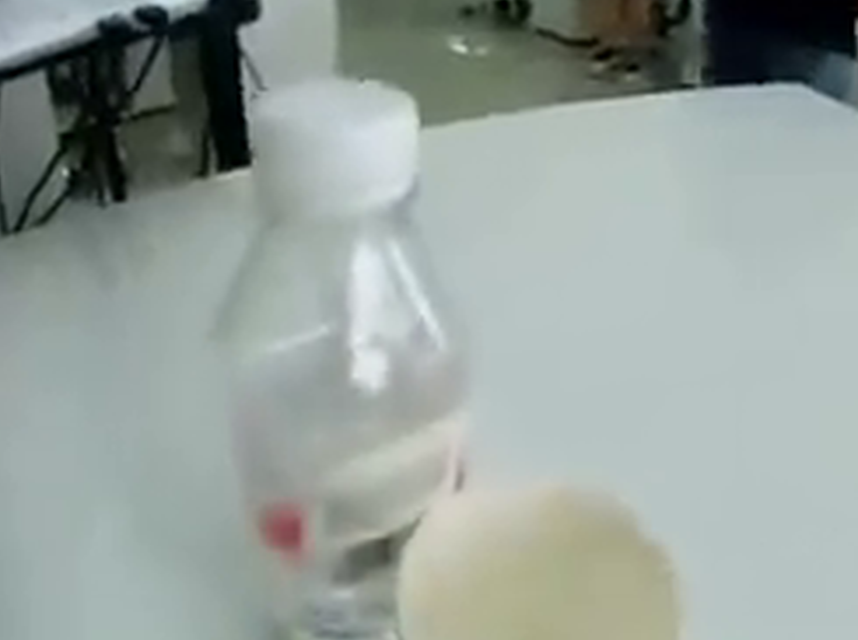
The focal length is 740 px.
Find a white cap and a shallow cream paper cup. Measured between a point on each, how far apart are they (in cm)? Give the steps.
White cap: pixel (337, 141), depth ≈ 12.5 cm
Shallow cream paper cup: pixel (541, 613), depth ≈ 16.2 cm
Offset in the image plane ≈ 10.6 cm
Depth offset = 16.2 - 12.5 = 3.7 cm
Straight-line distance = √(offset in the image plane² + depth offset²) = √(10.6² + 3.7²) = 11.2 cm
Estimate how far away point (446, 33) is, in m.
3.852
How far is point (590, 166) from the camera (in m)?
0.547
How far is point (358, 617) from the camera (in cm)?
19.0
